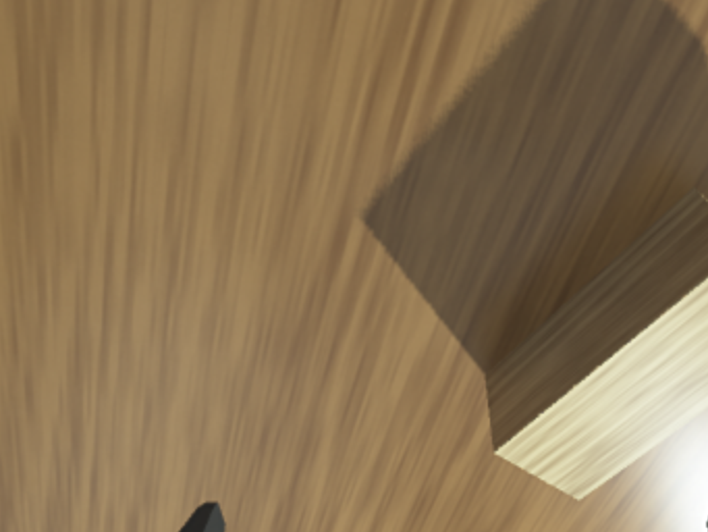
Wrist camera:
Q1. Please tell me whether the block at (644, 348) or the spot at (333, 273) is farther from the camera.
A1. The spot at (333, 273).

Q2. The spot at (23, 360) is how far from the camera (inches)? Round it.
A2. Approx. 10 inches.

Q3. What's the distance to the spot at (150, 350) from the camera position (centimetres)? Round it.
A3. Approx. 24 centimetres.

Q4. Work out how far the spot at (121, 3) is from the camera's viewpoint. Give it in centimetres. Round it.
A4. Approx. 17 centimetres.

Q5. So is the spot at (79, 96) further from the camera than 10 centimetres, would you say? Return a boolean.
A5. True

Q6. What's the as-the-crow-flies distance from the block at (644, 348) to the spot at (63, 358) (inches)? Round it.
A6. Approx. 8 inches.

